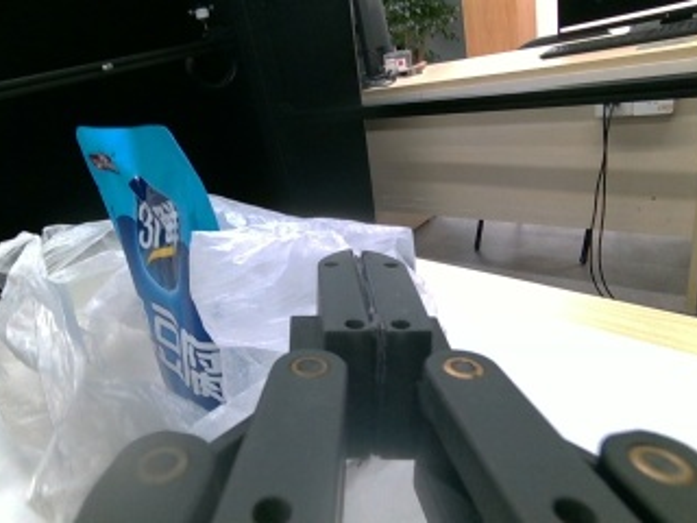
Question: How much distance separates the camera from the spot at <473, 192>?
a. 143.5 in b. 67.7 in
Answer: b

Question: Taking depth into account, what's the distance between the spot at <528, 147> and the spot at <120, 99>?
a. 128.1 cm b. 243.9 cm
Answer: a

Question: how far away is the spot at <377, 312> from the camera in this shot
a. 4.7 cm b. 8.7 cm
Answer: b

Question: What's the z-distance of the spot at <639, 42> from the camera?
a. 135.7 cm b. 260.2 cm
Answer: a

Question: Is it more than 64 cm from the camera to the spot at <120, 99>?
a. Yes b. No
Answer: a

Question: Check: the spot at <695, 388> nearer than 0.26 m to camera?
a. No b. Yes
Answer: a

